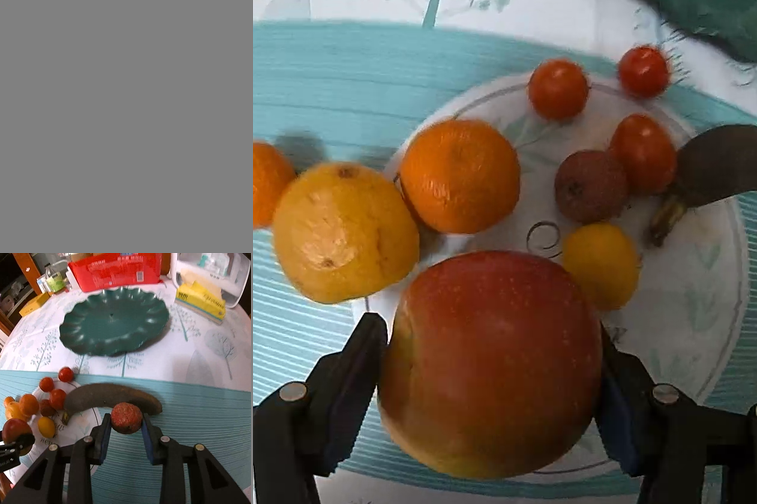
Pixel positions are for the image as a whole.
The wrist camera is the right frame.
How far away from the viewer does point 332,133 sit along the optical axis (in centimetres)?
15.2

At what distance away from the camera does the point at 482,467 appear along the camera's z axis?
0.078 metres

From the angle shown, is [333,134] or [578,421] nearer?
[578,421]

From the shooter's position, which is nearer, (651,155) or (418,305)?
(418,305)

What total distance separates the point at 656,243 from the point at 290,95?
0.634 feet

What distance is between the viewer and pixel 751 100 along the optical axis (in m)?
0.180

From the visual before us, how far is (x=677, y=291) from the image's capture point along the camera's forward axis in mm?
171

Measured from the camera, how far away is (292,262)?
4.24 inches

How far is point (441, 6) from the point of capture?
15.8 centimetres

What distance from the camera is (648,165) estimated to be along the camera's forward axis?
0.144 meters

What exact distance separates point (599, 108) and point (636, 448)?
151mm

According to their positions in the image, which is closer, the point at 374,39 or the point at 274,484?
the point at 274,484

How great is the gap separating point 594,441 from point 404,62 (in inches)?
8.25

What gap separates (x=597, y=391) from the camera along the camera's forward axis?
0.089 metres

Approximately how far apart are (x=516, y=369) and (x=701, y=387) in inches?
5.92

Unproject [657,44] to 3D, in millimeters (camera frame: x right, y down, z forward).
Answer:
(89, -115, 172)

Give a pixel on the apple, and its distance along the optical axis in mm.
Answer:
[492, 364], 78 mm

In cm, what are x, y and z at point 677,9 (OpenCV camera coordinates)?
(9.8, -12.9, 15.3)
